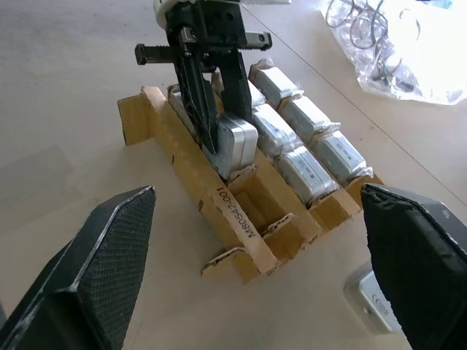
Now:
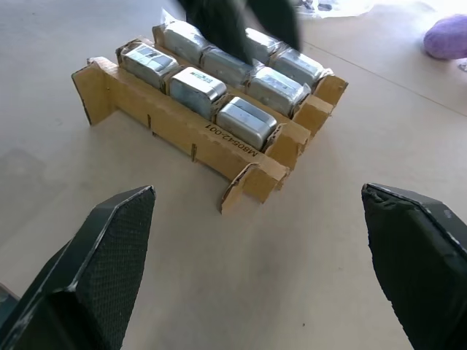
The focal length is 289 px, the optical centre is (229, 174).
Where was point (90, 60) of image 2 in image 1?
[144, 88]
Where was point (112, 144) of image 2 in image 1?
[136, 168]
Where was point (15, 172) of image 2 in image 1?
[45, 167]
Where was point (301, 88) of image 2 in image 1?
[329, 182]
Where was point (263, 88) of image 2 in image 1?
[289, 169]
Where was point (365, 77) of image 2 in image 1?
[420, 177]
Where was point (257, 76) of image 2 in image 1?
[288, 155]
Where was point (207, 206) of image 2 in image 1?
[193, 263]
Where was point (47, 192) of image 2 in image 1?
[61, 195]
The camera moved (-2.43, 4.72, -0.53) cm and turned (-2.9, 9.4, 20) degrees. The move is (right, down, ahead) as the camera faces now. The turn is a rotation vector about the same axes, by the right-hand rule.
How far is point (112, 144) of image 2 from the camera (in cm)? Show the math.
In image 1: (136, 168)
Lens distortion: small
Corrected for the turn = (136, 168) rotated by (2.9, -9.4, -20) degrees = (83, 196)
Parallax in y = 196 - 144 = 52 px
Pixels from centre = 196 - 174 = 22 px
Depth = (focal length * move down - pixels from centre * move ahead) / parallax = (289 * 4.72 - 22 * (-0.53)) / 52 = (1364.08 - (-11.66)) / 52 = 1375.74 / 52 = 26.5 cm
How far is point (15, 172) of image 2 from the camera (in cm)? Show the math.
In image 1: (45, 167)
Lens distortion: small
Corrected for the turn = (45, 167) rotated by (2.9, -9.4, -20) degrees = (-21, 231)
Parallax in y = 231 - 172 = 59 px
Pixels from centre = 231 - 174 = 57 px
Depth = (focal length * move down - pixels from centre * move ahead) / parallax = (289 * 4.72 - 57 * (-0.53)) / 59 = (1364.08 - (-30.21)) / 59 = 1394.29 / 59 = 23.6 cm
